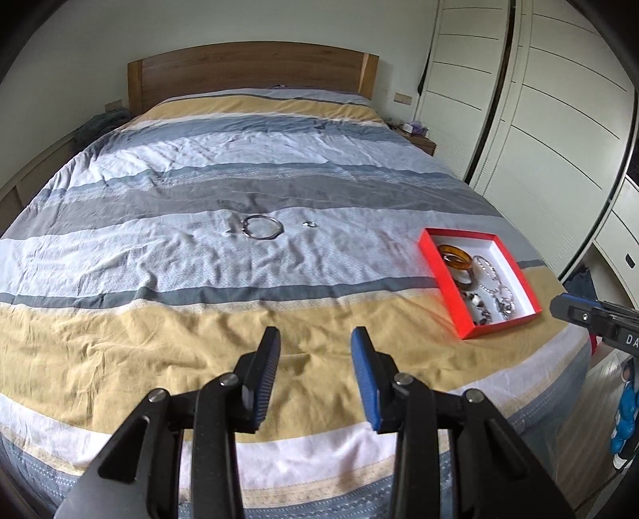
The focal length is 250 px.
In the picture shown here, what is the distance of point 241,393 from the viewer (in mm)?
73

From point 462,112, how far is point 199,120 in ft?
5.497

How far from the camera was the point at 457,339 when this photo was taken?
0.290m

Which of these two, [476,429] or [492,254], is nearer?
[476,429]

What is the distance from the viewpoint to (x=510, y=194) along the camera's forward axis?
105.6 cm

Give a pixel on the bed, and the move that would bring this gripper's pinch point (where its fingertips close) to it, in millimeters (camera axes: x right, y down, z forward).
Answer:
(200,287), offset (-150, -10, 163)

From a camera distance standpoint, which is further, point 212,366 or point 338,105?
point 338,105

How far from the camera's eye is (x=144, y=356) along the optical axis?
212 millimetres

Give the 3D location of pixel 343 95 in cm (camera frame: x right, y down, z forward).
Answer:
(17.9, -114.3, 131.8)

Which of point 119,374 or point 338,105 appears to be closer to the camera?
point 119,374

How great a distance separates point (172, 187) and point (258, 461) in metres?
0.551

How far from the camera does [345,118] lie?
3.948 ft

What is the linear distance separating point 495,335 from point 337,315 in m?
0.257

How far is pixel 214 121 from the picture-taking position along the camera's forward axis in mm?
929

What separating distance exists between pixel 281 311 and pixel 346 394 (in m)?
0.125

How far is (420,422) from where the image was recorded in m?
0.056

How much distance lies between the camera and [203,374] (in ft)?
0.709

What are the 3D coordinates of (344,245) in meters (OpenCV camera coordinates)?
(0.045, -0.037, 0.392)
